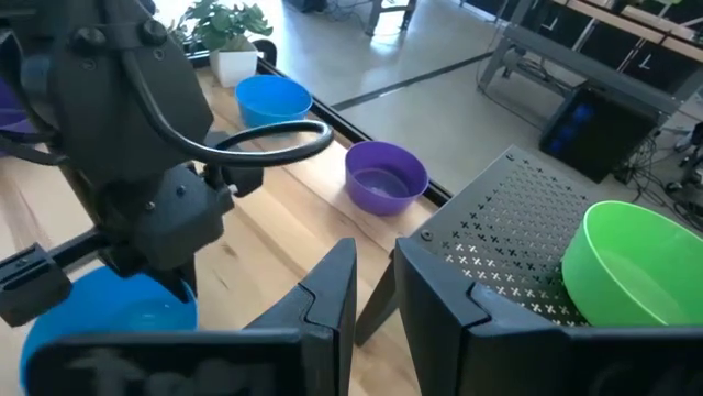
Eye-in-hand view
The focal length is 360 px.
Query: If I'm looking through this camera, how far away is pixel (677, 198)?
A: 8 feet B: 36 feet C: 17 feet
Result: A
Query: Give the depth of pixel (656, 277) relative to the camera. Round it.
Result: 1 foot
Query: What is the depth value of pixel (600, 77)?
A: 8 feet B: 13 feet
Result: A
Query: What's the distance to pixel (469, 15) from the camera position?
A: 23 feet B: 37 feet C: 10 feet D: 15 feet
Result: D
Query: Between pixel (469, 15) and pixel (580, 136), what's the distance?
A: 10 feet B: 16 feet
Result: A
